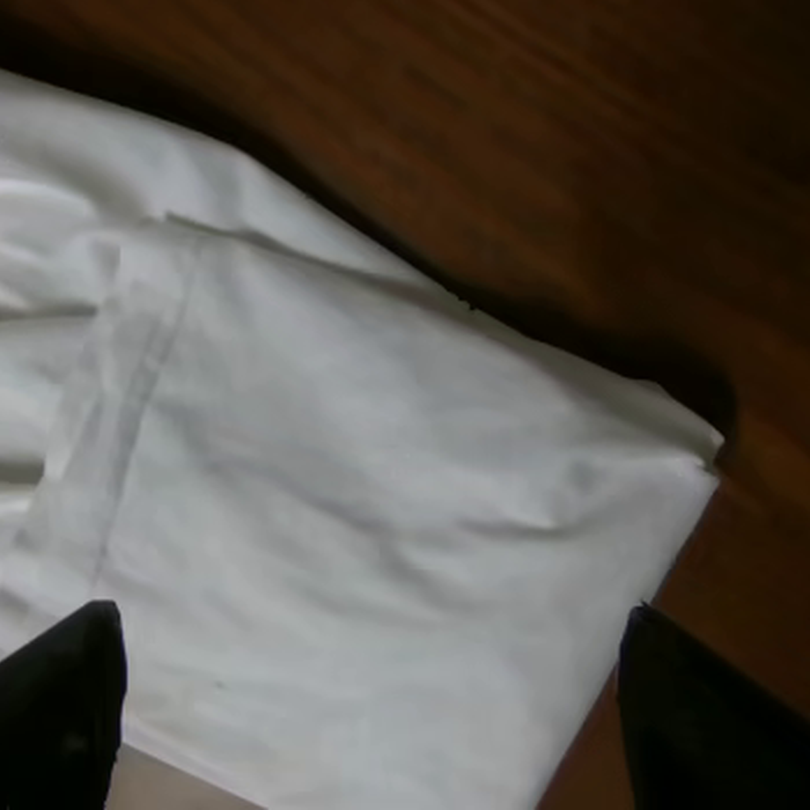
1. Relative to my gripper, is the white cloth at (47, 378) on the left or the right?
Left.
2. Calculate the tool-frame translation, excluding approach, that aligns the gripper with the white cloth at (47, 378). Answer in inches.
Left by 4.5 in; down by 1.3 in.
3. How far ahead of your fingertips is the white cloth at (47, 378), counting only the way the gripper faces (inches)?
6.5 in.
